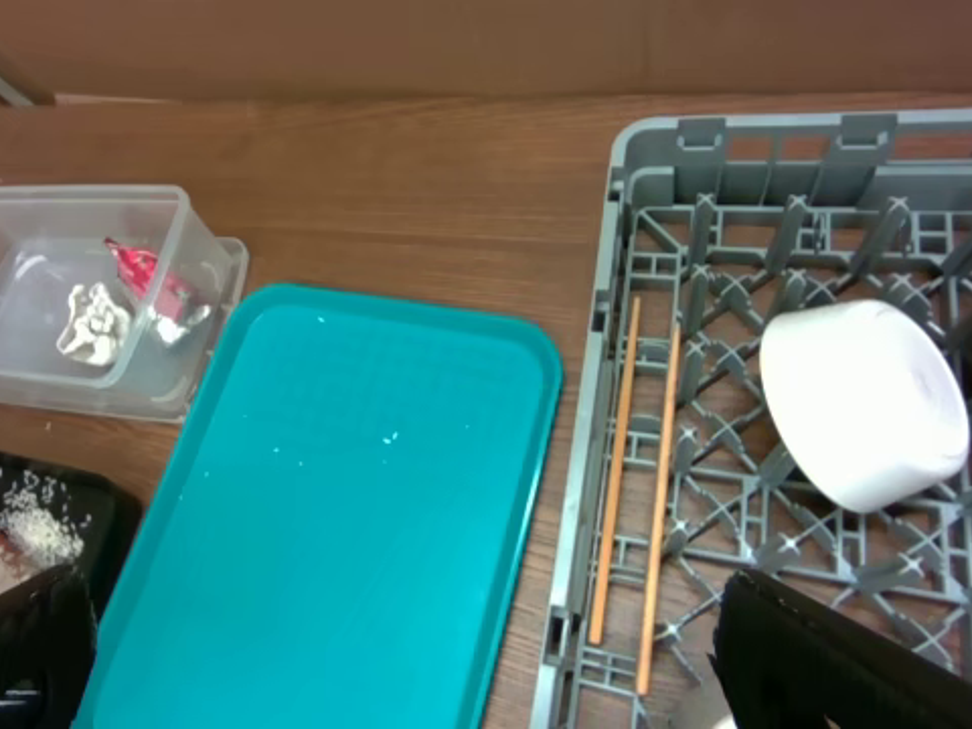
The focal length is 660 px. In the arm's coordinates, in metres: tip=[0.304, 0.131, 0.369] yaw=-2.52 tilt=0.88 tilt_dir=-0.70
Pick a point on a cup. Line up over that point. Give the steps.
Cup: at (861, 385)
Going straight down, the gripper lands at: (557, 639)
Error right in the image ~ 0.162 m
Error up in the image ~ 0.116 m
Image right, in the arm's axes = (cos(yaw), sin(yaw)) = (cos(-2.52), sin(-2.52)) = (-0.813, -0.582)
Image up, in the arm's axes = (-sin(yaw), cos(yaw)) = (0.582, -0.813)
Move = error right * image right + error up * image up = 0.162 * (-0.813, -0.582) + 0.116 * (0.582, -0.813) = (-0.064, -0.189) m
New position = tip + move = (0.304, 0.131) + (-0.064, -0.189) = (0.240, -0.058) m
Distance to move = sqrt((-0.064)**2 + (-0.189)**2) = 0.200 m
Lined up to begin with (within 0.02 m)? 0.200 >= 0.02, so no
